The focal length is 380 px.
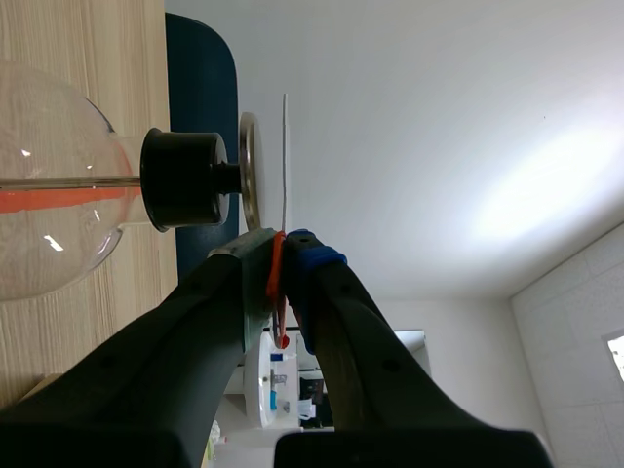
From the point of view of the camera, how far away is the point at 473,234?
6.333 ft

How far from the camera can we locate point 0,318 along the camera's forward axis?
214 millimetres

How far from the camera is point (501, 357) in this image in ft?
8.538

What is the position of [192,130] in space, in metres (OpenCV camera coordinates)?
(-0.197, -0.160, 0.597)

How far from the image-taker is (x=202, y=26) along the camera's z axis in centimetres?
58.0

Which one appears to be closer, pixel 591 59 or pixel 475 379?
pixel 591 59

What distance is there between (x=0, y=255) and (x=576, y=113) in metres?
1.514

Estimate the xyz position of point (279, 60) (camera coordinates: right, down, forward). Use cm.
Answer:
(-10.5, -46.6, 103.3)

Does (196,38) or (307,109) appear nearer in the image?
(196,38)

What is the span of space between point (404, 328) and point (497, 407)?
768 millimetres

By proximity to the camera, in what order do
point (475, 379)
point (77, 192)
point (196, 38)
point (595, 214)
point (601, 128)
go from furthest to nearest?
point (475, 379) → point (595, 214) → point (601, 128) → point (196, 38) → point (77, 192)

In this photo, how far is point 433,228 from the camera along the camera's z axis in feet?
6.133

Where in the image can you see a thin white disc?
[285, 157]

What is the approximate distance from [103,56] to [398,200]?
141.5 centimetres

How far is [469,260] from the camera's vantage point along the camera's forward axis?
220.4 cm

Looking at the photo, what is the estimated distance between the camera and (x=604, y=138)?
52.57 inches

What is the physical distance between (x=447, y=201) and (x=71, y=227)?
167.2cm

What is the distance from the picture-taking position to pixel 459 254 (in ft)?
7.003
